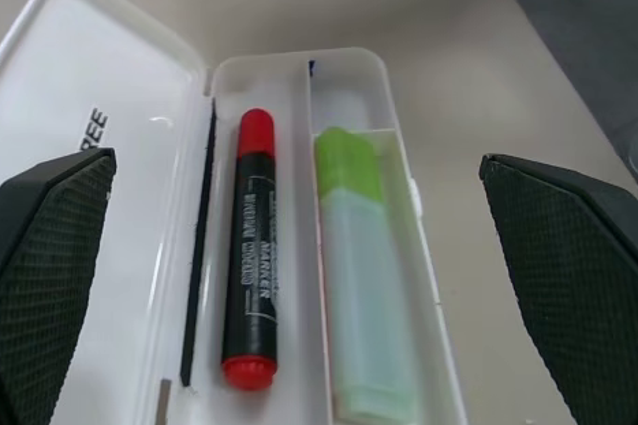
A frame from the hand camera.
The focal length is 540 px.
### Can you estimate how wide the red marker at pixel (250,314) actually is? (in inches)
0.7 in

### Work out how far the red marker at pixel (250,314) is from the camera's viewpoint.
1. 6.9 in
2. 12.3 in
1.

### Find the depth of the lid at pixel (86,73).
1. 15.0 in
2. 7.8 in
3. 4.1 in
2.

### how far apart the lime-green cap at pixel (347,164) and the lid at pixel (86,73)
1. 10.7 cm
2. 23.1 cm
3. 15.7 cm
1.

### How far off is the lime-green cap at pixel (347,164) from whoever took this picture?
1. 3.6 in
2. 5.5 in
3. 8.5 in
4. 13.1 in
3.

